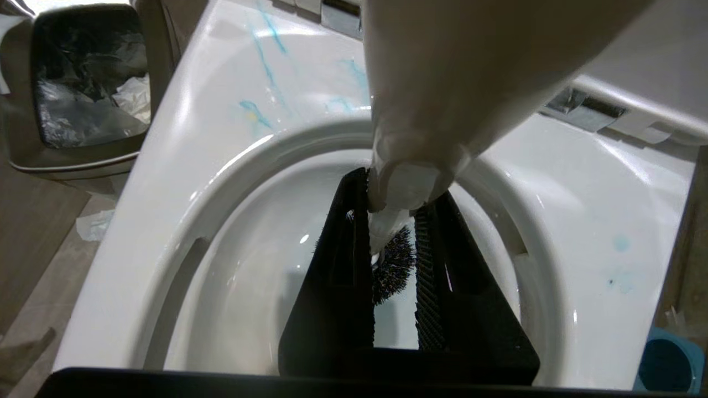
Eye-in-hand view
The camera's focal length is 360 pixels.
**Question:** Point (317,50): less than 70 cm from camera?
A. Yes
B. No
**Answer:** A. Yes

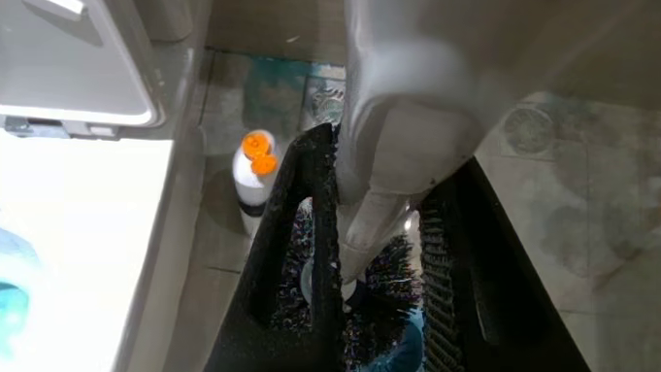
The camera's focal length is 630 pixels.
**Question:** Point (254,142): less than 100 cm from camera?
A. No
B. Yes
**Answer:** B. Yes

